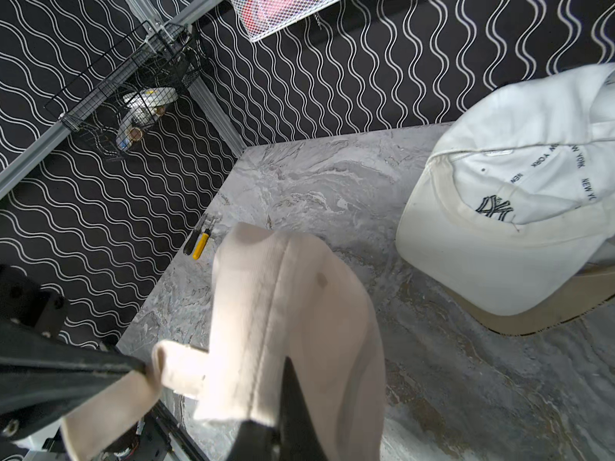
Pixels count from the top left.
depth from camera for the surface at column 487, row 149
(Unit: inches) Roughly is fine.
12
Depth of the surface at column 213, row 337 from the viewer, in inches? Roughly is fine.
3
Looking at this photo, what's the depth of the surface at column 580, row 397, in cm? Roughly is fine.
30
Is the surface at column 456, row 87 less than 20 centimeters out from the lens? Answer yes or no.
No
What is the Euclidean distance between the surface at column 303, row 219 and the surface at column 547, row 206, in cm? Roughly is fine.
39
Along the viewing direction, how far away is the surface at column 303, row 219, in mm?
595
